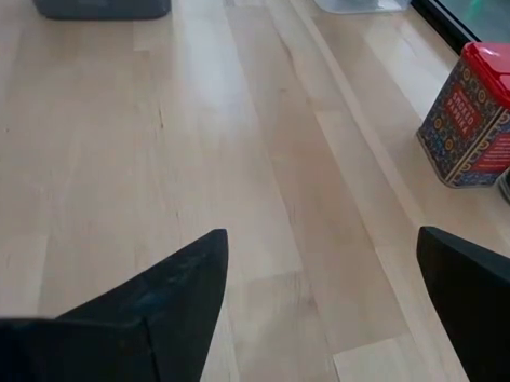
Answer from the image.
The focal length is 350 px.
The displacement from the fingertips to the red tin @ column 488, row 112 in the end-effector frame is 11.3 cm right, 2.5 cm up and 12.2 cm forward.
